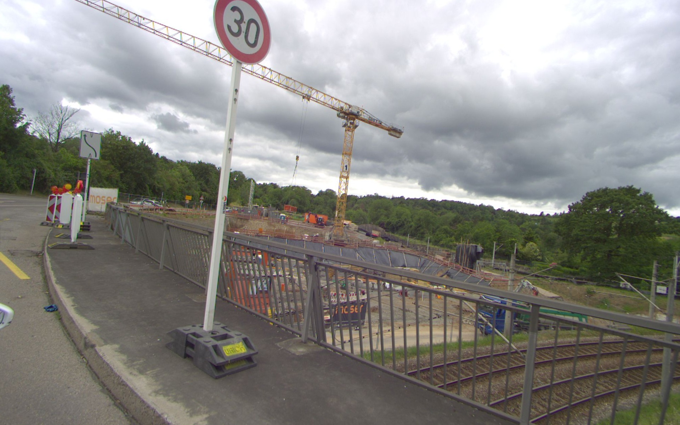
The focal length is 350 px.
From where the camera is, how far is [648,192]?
69.1m

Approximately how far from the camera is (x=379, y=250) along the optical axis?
2979 inches

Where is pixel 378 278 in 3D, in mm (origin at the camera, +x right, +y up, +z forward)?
(6066, -8954, 57532)

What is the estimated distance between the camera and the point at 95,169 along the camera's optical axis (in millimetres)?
54275

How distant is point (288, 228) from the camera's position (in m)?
74.6

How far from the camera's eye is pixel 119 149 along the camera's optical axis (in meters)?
59.5

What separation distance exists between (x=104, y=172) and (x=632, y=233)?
96.1 m

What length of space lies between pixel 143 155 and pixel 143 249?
61781mm

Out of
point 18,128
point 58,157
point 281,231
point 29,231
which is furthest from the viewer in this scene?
point 281,231

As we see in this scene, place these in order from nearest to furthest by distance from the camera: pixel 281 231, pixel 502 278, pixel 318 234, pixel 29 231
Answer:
1. pixel 29 231
2. pixel 502 278
3. pixel 281 231
4. pixel 318 234

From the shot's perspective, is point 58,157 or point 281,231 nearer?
point 58,157

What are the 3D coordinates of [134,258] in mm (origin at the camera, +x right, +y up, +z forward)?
(-4433, -760, 7494)

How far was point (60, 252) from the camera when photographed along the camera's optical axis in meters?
7.22

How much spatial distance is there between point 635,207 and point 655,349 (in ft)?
165

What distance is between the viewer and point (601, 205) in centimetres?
7871

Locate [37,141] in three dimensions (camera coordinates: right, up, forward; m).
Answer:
(-36.95, 9.36, 42.42)

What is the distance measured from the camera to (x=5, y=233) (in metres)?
10.1

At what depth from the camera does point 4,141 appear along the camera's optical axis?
37.8 meters

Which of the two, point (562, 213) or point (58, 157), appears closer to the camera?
point (58, 157)

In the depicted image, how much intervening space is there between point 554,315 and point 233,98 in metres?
36.2

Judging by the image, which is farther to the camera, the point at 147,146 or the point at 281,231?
the point at 281,231

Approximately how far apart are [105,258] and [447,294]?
4758cm

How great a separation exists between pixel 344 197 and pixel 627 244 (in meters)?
54.4
